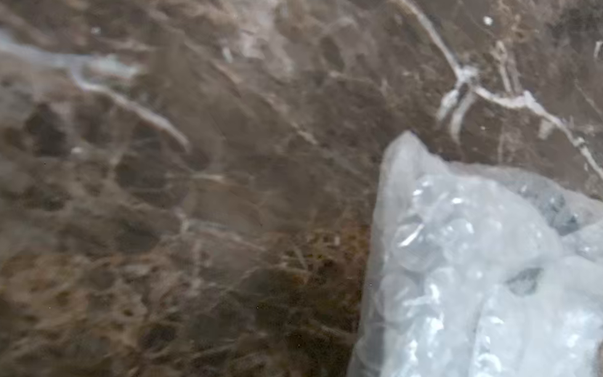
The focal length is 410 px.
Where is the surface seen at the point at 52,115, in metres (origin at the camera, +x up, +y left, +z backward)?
(0.013, 0.050, -0.093)

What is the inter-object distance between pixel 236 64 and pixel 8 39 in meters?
0.047

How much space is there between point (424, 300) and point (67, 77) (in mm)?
93

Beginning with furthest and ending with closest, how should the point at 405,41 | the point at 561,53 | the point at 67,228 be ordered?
1. the point at 561,53
2. the point at 405,41
3. the point at 67,228

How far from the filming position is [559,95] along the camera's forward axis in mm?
200

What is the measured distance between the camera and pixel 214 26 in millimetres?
113

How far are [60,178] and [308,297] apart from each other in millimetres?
64

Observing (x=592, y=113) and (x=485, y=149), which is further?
(x=592, y=113)

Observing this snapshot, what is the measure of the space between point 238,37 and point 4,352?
8.5cm

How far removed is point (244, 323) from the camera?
0.105 meters

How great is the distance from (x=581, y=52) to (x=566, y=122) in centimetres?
4.2

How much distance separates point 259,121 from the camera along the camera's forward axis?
11.6 centimetres

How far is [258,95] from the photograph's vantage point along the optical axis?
0.383 ft

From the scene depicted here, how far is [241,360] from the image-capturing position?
0.103 meters

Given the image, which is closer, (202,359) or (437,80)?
(202,359)

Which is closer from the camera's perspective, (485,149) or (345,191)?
(345,191)

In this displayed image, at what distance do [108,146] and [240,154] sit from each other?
1.19 inches

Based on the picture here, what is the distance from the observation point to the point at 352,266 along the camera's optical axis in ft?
0.408

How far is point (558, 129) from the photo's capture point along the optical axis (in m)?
0.196

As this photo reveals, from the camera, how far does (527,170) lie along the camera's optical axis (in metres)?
0.179

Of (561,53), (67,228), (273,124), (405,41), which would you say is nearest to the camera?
(67,228)

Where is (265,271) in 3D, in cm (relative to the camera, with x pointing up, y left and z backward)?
(-2.1, 0.9, -11.0)

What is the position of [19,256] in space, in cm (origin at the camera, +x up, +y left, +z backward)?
(-1.3, 5.5, -8.6)
